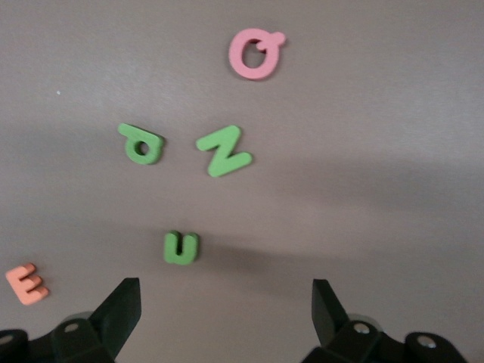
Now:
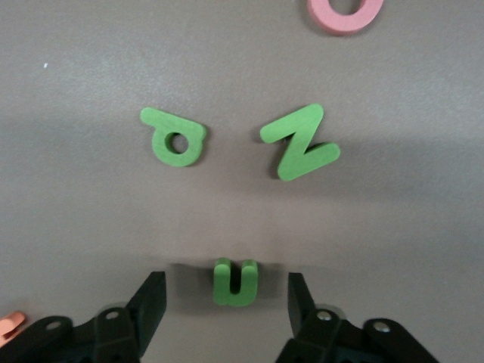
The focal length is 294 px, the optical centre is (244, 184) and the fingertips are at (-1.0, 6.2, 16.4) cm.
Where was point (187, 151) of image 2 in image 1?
[148, 154]
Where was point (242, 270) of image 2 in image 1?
[185, 238]
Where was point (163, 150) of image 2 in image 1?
[133, 153]
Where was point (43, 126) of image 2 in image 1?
[55, 133]
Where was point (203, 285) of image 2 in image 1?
[159, 248]
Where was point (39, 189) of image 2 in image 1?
[50, 176]
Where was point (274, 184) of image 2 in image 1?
[208, 178]
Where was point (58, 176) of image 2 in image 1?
[63, 168]
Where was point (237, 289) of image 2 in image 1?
[181, 251]
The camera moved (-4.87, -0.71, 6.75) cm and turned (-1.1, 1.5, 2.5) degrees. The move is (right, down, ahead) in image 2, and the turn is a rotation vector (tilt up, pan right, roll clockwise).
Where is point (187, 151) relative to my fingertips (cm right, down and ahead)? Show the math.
In image 1: (148, 154)
Lens distortion: small
Corrected for the turn = (148, 154) rotated by (1.1, -1.5, -2.5) degrees = (138, 152)
Parallax in x = 138 - 187 = -49 px
Pixels from centre = 138 - 244 = -106 px
Depth = (focal length * move right - pixels from centre * move ahead) / parallax = (294 * (-4.87) - (-106) * 6.75) / (-49) = (-1431.78 - (-715.5)) / (-49) = -716.28 / (-49) = 14.6 cm
Right of the camera = (x - centre x) * depth / focal length = (187 - 244) * 14.6 / 294 = -2.8 cm
Down from the camera = (y - centre y) * depth / focal length = (151 - 184) * 14.6 / 294 = -1.6 cm
Offset = (right, down, depth) - fingertips = (-2.8, -1.6, 14.6) - (-1.0, 6.2, 16.4) = (-1.8, -7.8, -1.8) cm
Between the fingers? no
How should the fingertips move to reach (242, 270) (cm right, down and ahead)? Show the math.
In image 1: (185, 238)
Lens distortion: small
Corrected for the turn = (185, 238) rotated by (1.1, -1.5, -2.5) degrees = (179, 235)
Parallax in x = 179 - 242 = -63 px
Pixels from centre = 179 - 244 = -65 px
Depth = (focal length * move right - pixels from centre * move ahead) / parallax = (294 * (-4.87) - (-65) * 6.75) / (-63) = (-1431.78 - (-438.75)) / (-63) = -993.03 / (-63) = 15.8 cm
Right of the camera = (x - centre x) * depth / focal length = (242 - 244) * 15.8 / 294 = -0.1 cm
Down from the camera = (y - centre y) * depth / focal length = (270 - 184) * 15.8 / 294 = 4.6 cm
Offset = (right, down, depth) - fingertips = (-0.1, 4.6, 15.8) - (-1.0, 6.2, 16.4) = (0.9, -1.6, -0.6) cm
Between the fingers? maybe
